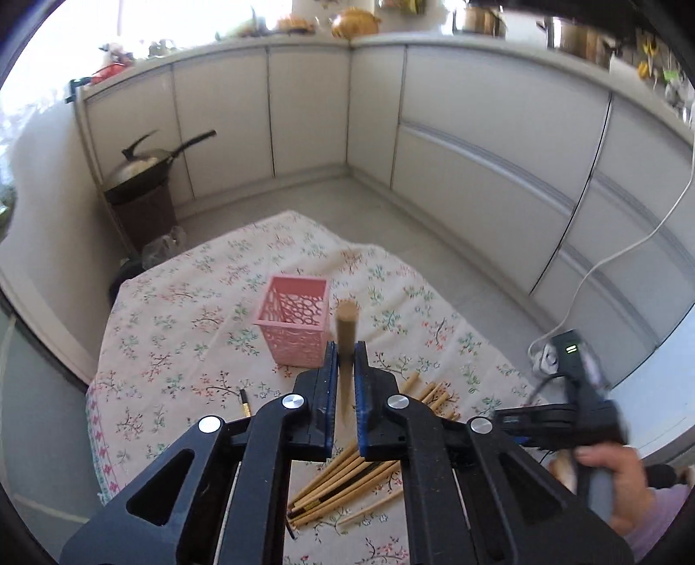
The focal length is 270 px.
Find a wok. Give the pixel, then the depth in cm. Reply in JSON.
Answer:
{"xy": [139, 170], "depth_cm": 60.9}

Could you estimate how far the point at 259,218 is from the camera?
3.586ft

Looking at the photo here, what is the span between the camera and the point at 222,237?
51.5 cm

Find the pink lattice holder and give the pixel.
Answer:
(296,324)

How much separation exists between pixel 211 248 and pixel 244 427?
49.5cm

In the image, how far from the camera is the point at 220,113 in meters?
0.853

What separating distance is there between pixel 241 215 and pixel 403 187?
71.4 cm

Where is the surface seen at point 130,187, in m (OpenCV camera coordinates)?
(-0.697, -0.309, 0.605)

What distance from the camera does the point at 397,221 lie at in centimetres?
109.1

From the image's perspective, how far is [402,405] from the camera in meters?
0.079

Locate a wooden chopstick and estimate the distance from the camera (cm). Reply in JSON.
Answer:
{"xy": [346, 330], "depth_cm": 10.8}

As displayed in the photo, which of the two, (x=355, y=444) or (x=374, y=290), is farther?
(x=374, y=290)

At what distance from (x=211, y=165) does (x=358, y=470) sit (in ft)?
3.968

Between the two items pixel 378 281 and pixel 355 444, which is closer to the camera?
pixel 355 444

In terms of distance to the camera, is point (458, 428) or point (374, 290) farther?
point (374, 290)

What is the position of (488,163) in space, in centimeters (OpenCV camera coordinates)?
(41.8, -35.6, 65.4)

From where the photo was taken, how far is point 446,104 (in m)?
0.680

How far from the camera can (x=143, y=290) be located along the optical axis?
1.343 feet

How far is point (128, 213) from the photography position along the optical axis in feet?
2.234

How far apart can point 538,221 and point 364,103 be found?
0.898 meters
